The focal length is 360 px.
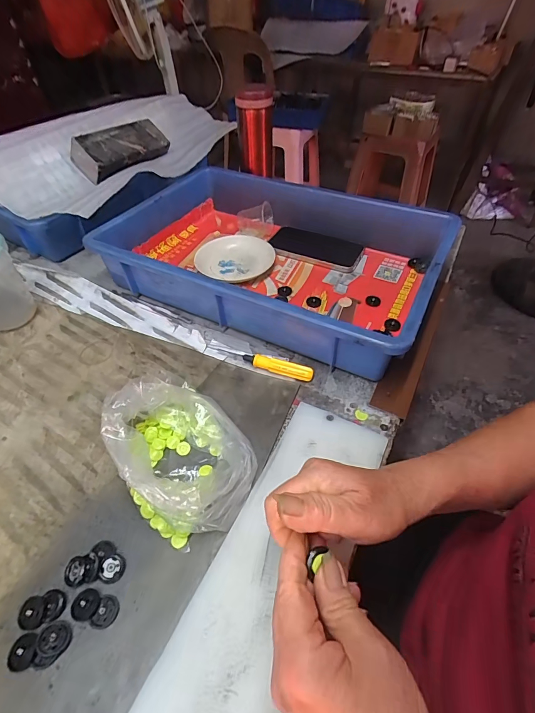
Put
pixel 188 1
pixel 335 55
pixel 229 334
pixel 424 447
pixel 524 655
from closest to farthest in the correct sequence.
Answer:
pixel 524 655 < pixel 229 334 < pixel 424 447 < pixel 335 55 < pixel 188 1

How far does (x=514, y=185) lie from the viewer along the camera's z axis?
1591 mm

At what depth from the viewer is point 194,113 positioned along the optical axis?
715 millimetres

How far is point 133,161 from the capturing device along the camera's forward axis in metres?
0.590

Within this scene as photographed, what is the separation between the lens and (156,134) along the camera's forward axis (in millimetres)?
621

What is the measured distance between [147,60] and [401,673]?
1903mm

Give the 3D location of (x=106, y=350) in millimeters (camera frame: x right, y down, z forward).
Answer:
(-195, -7, 441)

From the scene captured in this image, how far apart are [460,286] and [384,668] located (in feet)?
4.836

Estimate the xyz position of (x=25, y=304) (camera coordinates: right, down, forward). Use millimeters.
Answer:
(-321, -69, 483)

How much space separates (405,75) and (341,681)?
1653mm

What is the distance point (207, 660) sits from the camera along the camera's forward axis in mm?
239

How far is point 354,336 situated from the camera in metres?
0.346

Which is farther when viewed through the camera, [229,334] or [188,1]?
[188,1]

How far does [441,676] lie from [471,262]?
1.433 metres

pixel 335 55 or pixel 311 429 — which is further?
pixel 335 55

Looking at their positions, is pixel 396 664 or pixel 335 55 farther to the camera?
pixel 335 55

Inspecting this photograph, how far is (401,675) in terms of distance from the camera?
0.565 feet

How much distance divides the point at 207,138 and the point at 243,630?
0.761 meters

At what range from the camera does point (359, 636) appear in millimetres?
184

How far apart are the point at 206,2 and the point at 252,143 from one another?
1.405 m

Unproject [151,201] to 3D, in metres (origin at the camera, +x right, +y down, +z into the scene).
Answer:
(-0.172, -0.230, 0.539)

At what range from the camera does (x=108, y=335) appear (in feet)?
1.506

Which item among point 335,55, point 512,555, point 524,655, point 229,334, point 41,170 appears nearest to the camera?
point 524,655
